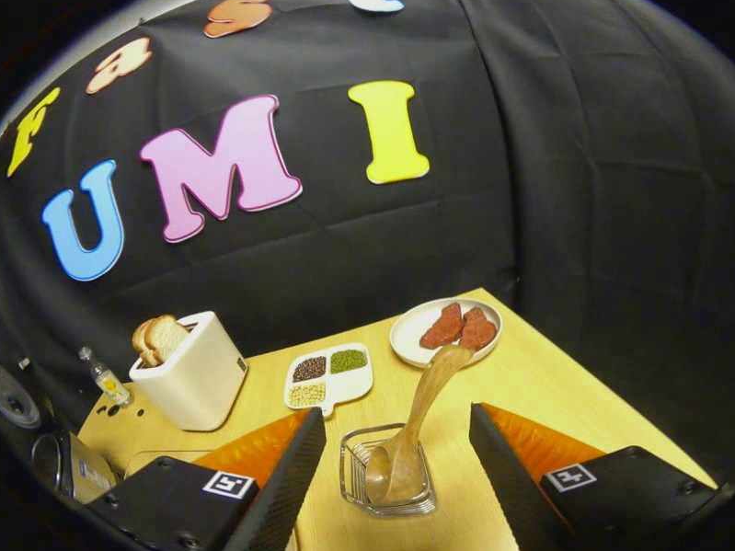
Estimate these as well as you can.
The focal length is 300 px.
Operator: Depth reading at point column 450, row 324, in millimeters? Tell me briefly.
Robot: 527 mm, roughly.
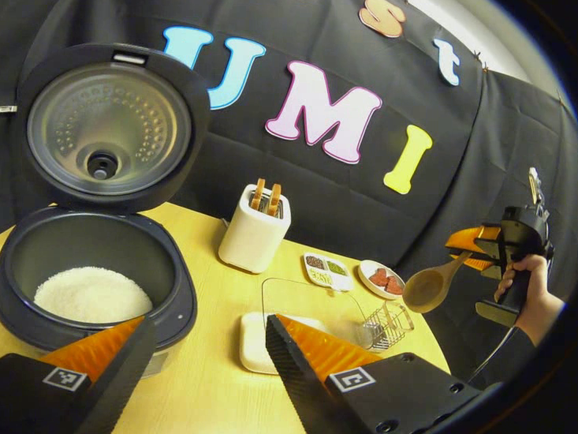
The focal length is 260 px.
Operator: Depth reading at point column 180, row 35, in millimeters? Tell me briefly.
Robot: 545 mm, roughly.
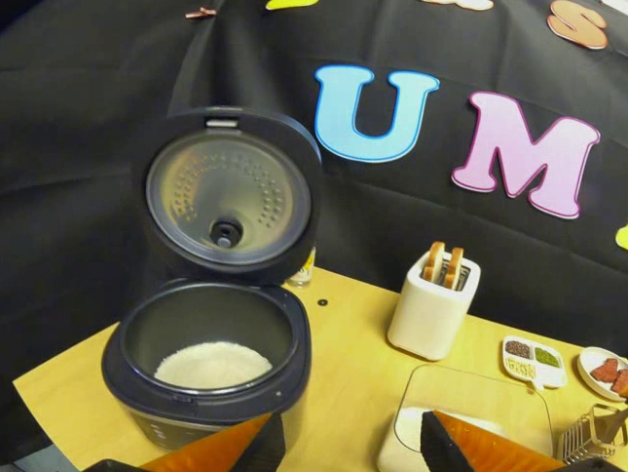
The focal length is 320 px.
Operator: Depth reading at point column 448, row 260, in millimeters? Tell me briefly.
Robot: 555 mm, roughly.
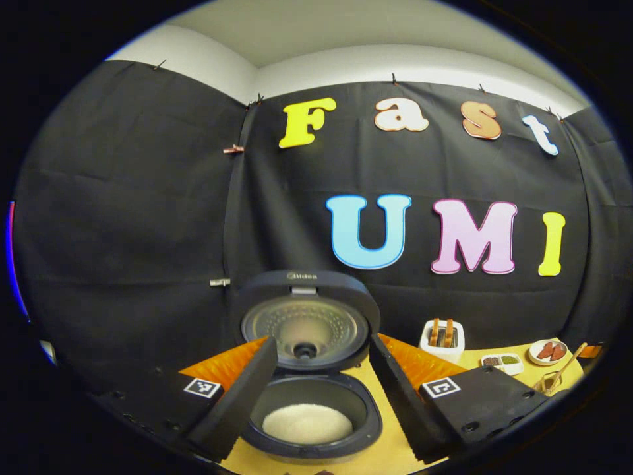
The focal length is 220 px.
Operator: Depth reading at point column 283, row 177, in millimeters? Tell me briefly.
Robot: 955 mm, roughly.
